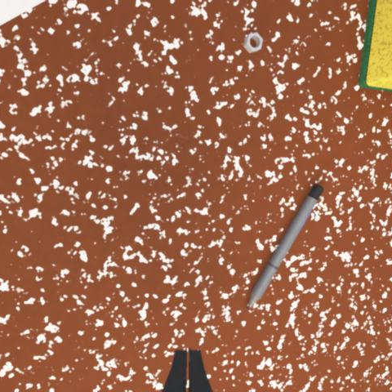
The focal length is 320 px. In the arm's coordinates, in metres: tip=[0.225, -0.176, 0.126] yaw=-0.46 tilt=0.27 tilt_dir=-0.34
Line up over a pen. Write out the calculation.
Pen: at (285, 244)
Where the gripper would land: (154, 275)
Gap right in the picture ≈ 0.090 m
Gap up in the picture ≈ 0.017 m
Picture right, in the arm's axes = (cos(yaw), sin(yaw)) = (cos(-0.46), sin(-0.46)) = (0.896, -0.444)
Picture up, in the arm's axes = (-sin(yaw), cos(yaw)) = (0.444, 0.896)
Move = gap right × picture right + gap up × picture up = 0.090 × (0.896, -0.444) + 0.017 × (0.444, 0.896) = (0.088, -0.025) m
Target = tip + move = (0.225, -0.176) + (0.088, -0.025) = (0.313, -0.201) m
Length of the move = √(0.088² + (-0.025)²) = 0.091 m
Already lined up (within 0.02 m)? 0.091 ≥ 0.02, so no
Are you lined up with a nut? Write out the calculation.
Nut: at (257, 40)
Where the gripper would land: (154, 275)
Gap right in the picture ≈ 0.064 m
Gap up in the picture ≈ 0.146 m
Picture right, in the arm's axes = (cos(yaw), sin(yaw)) = (cos(-0.46), sin(-0.46)) = (0.896, -0.444)
Picture up, in the arm's axes = (-sin(yaw), cos(yaw)) = (0.444, 0.896)
Move = gap right × picture right + gap up × picture up = 0.064 × (0.896, -0.444) + 0.146 × (0.444, 0.896) = (0.122, 0.102) m
Target = tip + move = (0.225, -0.176) + (0.122, 0.102) = (0.347, -0.074) m
Length of the move = √(0.122² + 0.102²) = 0.159 m
Lined up (within 0.02 m)? 0.159 ≥ 0.02, so no
